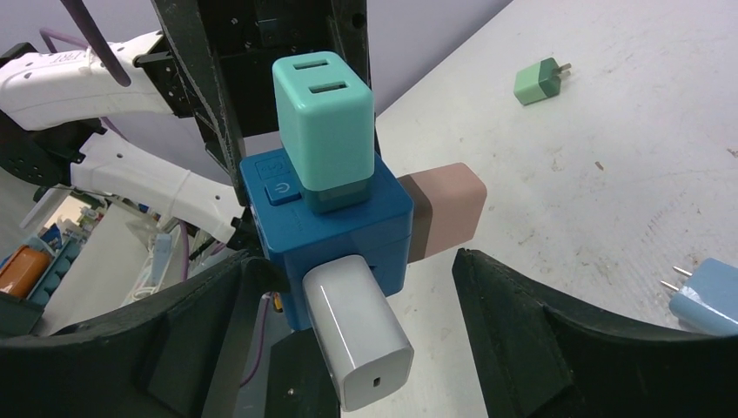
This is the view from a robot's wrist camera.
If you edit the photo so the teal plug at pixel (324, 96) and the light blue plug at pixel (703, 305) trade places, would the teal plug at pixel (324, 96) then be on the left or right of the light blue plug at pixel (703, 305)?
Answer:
right
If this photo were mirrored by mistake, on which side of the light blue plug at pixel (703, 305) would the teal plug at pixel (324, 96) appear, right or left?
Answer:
right
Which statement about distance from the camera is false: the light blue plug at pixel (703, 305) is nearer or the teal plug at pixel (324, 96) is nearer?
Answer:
the light blue plug is nearer
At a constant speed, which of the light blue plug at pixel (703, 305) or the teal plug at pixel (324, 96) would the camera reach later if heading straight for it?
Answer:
the light blue plug
